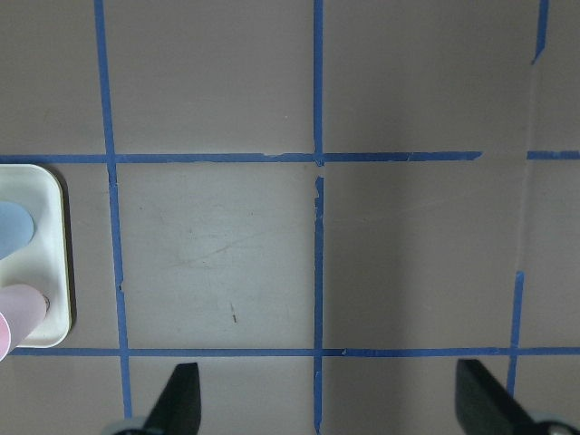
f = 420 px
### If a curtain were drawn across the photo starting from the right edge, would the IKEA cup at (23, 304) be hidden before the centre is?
no

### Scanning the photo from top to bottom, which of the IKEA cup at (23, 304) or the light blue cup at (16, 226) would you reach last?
the IKEA cup

